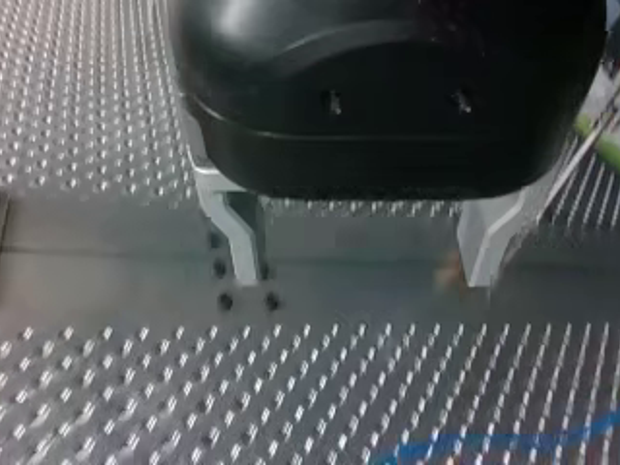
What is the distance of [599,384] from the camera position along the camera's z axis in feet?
1.365

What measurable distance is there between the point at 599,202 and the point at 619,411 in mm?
309

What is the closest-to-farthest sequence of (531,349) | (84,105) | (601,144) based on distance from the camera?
(531,349)
(84,105)
(601,144)

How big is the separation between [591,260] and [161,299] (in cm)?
39.8

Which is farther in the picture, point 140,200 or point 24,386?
point 140,200

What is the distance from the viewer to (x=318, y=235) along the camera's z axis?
0.458 meters

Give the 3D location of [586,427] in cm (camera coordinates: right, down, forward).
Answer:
(18.0, 12.7, 38.0)

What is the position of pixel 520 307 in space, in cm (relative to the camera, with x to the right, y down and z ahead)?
(16.5, 5.9, 46.0)

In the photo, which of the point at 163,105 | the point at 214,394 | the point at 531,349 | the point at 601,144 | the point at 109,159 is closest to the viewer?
the point at 214,394

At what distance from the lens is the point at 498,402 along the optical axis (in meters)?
0.376

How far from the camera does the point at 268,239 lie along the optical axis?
43.6 centimetres

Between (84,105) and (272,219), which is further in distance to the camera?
(84,105)

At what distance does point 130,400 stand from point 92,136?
0.247 m

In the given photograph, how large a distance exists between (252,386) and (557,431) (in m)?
0.197

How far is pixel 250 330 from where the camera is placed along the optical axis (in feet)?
1.193

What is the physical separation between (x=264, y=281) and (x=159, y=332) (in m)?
0.084

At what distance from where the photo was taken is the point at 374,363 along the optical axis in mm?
371

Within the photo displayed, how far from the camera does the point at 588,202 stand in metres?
0.637

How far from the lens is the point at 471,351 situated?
405 mm

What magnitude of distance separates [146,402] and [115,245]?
0.121 meters

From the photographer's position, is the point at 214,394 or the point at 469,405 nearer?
the point at 214,394

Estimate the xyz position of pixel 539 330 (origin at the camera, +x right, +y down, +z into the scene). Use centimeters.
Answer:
(17.4, 7.4, 44.4)

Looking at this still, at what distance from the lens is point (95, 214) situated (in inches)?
15.93
